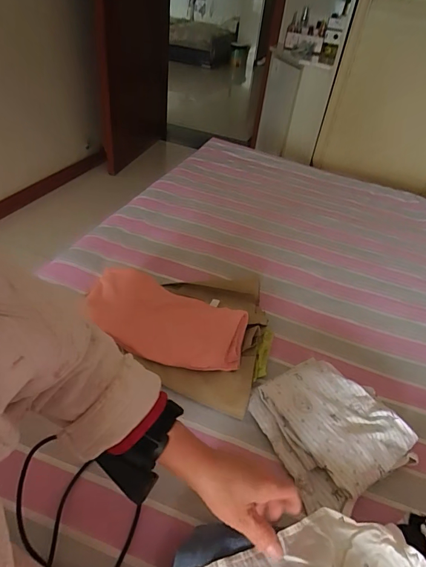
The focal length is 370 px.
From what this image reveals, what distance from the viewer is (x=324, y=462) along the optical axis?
0.516m

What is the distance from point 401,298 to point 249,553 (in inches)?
27.58

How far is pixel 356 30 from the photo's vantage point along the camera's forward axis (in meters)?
1.694

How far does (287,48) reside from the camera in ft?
6.653

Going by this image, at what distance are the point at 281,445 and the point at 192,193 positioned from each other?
0.863 metres

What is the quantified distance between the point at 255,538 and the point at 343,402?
0.943 ft

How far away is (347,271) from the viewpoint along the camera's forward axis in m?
0.967

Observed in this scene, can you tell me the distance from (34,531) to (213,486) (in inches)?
10.52

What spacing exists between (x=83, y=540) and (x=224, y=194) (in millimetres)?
1003

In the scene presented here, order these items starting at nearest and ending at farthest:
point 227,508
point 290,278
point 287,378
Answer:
point 227,508 → point 287,378 → point 290,278

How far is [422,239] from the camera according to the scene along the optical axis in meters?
1.155

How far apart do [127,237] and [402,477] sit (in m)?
0.783

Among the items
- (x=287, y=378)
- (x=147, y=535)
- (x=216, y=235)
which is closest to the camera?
(x=147, y=535)

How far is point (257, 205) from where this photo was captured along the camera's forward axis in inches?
46.96

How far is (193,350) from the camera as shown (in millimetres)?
635

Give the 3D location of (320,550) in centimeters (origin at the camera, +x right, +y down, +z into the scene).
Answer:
(11.3, 28.1, 39.1)

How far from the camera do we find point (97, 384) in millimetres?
350

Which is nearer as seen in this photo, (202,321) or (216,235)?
(202,321)

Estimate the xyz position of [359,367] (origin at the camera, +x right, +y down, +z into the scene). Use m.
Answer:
(0.292, 0.167, 0.742)

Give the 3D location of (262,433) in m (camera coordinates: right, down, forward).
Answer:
(0.078, 0.238, 0.589)

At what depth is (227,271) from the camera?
0.917 metres

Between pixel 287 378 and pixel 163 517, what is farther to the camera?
pixel 287 378

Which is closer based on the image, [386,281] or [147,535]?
[147,535]
